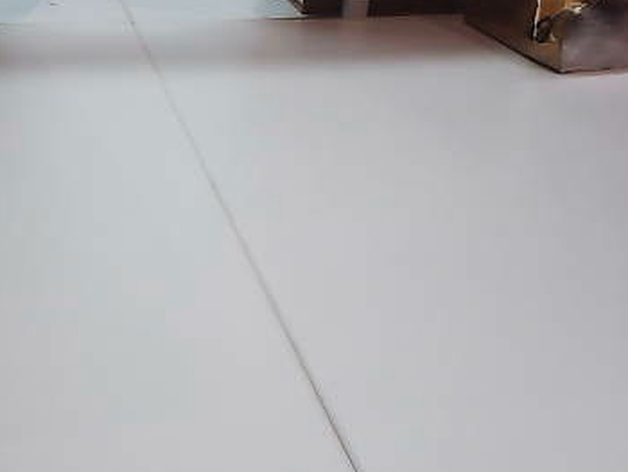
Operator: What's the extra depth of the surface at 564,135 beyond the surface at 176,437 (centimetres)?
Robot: The range offset of the surface at 564,135 beyond the surface at 176,437 is 28.6 centimetres.
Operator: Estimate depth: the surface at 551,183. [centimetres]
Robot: The surface at 551,183 appears at a camera distance of 51.0 centimetres.
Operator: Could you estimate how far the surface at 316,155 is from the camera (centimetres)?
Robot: The surface at 316,155 appears at a camera distance of 51.3 centimetres.
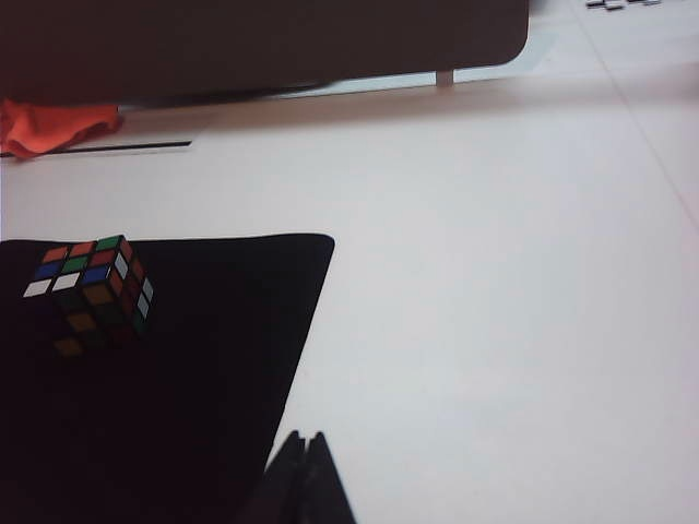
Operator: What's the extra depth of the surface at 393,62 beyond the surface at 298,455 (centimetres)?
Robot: The range offset of the surface at 393,62 beyond the surface at 298,455 is 56.6 centimetres.
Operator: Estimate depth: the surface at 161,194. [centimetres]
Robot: The surface at 161,194 appears at a camera distance of 54.6 centimetres.
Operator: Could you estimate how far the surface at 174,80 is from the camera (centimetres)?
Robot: The surface at 174,80 appears at a camera distance of 72.9 centimetres.
